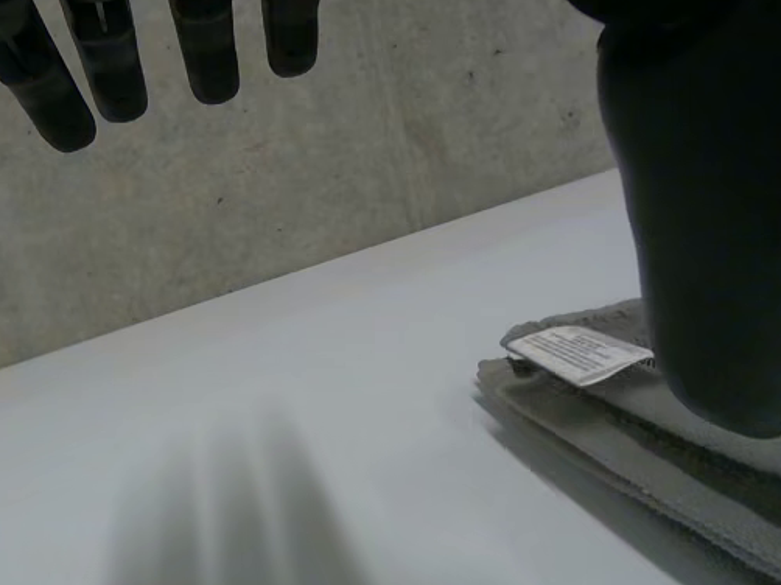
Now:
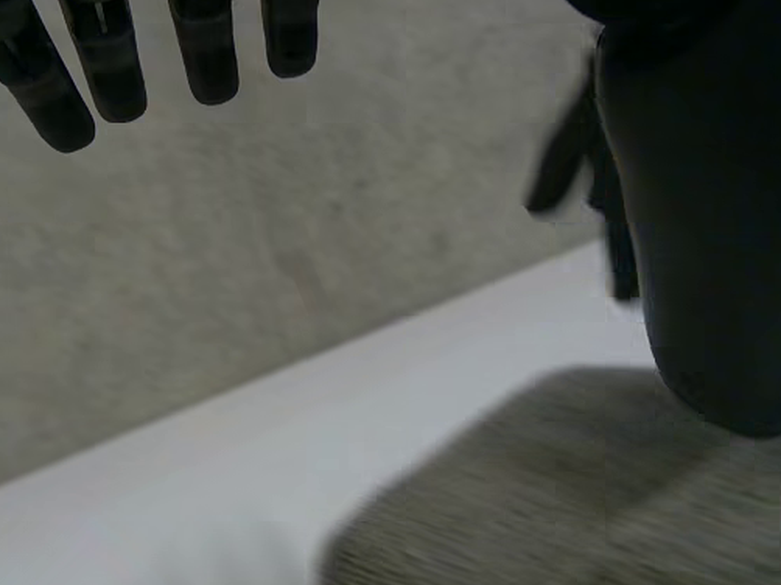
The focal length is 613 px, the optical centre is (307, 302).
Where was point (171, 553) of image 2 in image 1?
[323, 364]
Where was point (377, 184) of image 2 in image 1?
[513, 53]
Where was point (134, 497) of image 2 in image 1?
[275, 328]
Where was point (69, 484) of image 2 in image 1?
[208, 320]
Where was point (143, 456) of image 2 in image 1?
[276, 300]
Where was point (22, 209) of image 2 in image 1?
[169, 61]
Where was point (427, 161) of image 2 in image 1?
[568, 30]
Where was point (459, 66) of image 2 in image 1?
out of view
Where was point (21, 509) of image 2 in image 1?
[168, 337]
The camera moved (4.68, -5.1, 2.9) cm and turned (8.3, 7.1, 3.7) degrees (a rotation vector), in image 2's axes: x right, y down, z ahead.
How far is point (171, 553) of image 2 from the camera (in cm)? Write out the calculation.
In image 1: (323, 364)
Lens distortion: small
Without the rotation = (323, 364) rotated by (-8.3, -7.1, -3.7) degrees = (253, 457)
Disparity in y = 457 - 553 = -96 px
Pixels from centre = 457 - 302 = 155 px
Depth = (focal length * move down - pixels from centre * move ahead) / disparity = (613 * (-5.1) - 155 * 2.9) / (-96) = (-3126.3 - 449.5) / (-96) = -3575.8 / (-96) = 37.2 cm
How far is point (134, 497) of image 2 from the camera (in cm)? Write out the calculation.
In image 1: (275, 328)
Lens distortion: small
Without the rotation = (275, 328) rotated by (-8.3, -7.1, -3.7) degrees = (201, 424)
Disparity in y = 424 - 497 = -73 px
Pixels from centre = 424 - 302 = 122 px
Depth = (focal length * move down - pixels from centre * move ahead) / disparity = (613 * (-5.1) - 122 * 2.9) / (-73) = (-3126.3 - 353.8) / (-73) = -3480.1 / (-73) = 47.7 cm
